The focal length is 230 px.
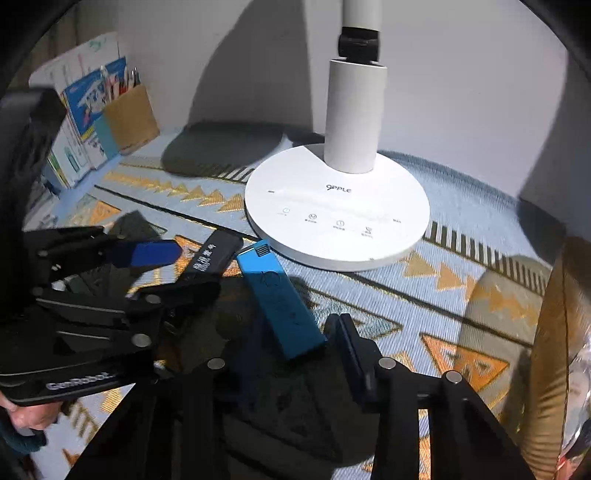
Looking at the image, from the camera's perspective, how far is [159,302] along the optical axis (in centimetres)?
9.0

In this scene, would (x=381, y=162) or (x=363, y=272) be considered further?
(x=381, y=162)

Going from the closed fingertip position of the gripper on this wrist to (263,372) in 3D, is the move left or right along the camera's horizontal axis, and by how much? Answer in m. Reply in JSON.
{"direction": "left", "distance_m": 0.020}

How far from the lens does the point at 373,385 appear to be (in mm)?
67

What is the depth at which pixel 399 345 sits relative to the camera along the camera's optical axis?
0.388 feet

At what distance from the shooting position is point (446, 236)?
16.6cm

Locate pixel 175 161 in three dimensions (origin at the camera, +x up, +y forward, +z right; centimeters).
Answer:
(13.6, 25.5, -16.6)

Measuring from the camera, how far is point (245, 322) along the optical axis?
130 mm

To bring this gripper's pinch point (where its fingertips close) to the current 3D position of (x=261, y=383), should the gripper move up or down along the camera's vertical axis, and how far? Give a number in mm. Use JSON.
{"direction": "down", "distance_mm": 30}

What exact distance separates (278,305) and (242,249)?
4.7 centimetres

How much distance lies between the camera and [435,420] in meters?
0.051

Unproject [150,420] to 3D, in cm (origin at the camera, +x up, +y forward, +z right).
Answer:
(-4.7, 4.4, -4.3)

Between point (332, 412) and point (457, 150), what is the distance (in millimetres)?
265

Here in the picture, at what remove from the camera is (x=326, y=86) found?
7.76 inches

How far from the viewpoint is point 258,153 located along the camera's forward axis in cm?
24.6

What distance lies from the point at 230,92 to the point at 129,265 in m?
0.267

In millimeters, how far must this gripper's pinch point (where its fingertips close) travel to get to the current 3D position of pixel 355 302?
37

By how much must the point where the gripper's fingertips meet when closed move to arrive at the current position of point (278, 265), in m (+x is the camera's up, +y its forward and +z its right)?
(0.034, 0.010, -0.013)

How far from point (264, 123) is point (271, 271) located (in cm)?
23.9

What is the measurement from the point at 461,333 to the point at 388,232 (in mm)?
88

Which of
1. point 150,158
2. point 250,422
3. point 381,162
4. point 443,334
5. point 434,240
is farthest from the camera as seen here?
point 150,158

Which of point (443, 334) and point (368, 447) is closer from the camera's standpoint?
point (368, 447)

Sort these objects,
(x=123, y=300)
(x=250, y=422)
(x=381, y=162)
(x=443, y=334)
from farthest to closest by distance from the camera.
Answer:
1. (x=381, y=162)
2. (x=443, y=334)
3. (x=250, y=422)
4. (x=123, y=300)

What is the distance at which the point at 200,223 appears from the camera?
7.13 inches

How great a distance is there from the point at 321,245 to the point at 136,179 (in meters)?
0.280

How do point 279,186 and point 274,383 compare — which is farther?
point 279,186

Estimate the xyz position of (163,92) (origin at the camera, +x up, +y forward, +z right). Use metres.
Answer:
(0.302, 0.269, -0.241)
